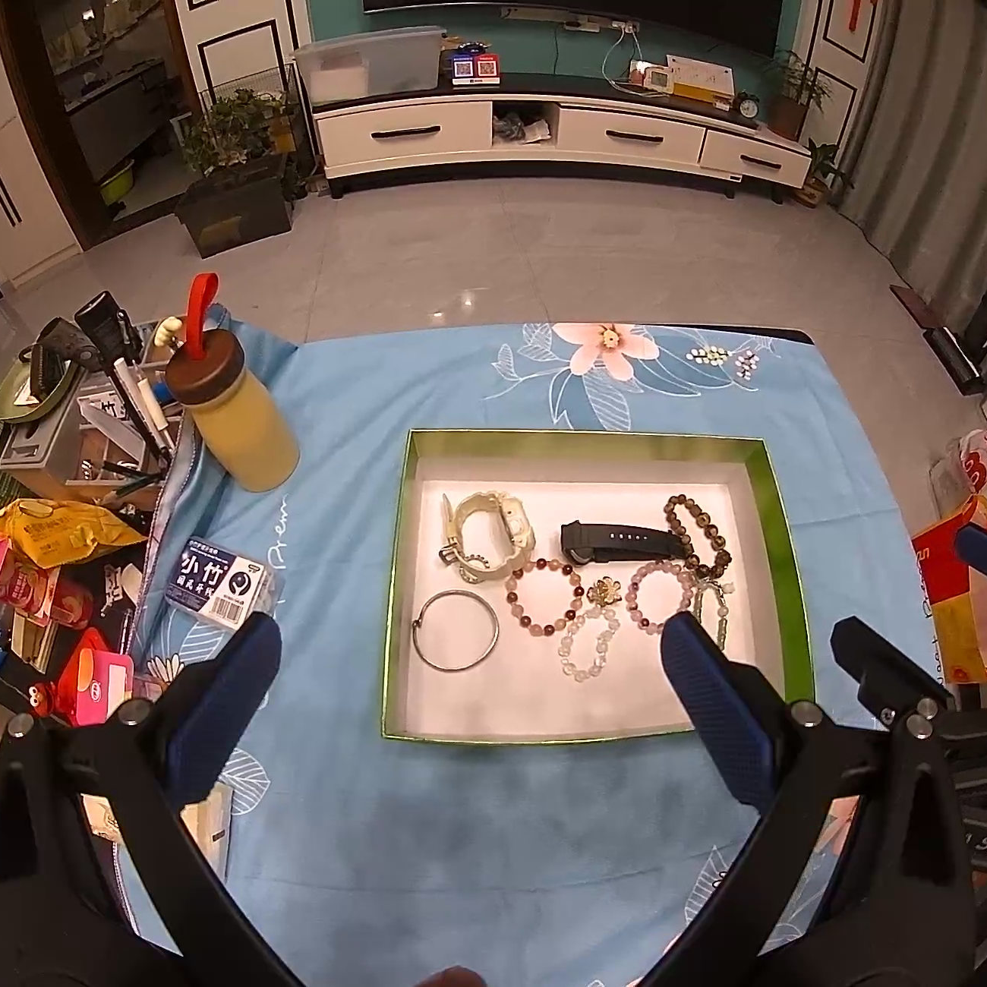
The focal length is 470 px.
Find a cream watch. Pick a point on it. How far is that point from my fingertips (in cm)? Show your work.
Where the fingertips would meet: at (467, 603), depth ≈ 13.1 cm
Cream watch: at (505, 505), depth ≈ 34.3 cm
Forward = object depth − fingertip depth = 34.3 − 13.1 = 21.2 cm
Right of the fingertips ≈ 2.7 cm
Down from the fingertips ≈ -1.8 cm
Straight-line distance = √(forward² + right² + down²) = √(21.2² + 2.7² + (-1.8)²) = 21.4 cm
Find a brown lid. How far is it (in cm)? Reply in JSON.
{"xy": [197, 382], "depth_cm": 27.5}
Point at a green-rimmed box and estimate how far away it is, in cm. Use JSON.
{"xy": [593, 477], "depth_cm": 37.1}
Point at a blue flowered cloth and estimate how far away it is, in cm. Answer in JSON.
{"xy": [383, 862], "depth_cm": 24.3}
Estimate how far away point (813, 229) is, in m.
1.505
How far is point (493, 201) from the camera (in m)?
1.437
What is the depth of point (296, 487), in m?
0.390
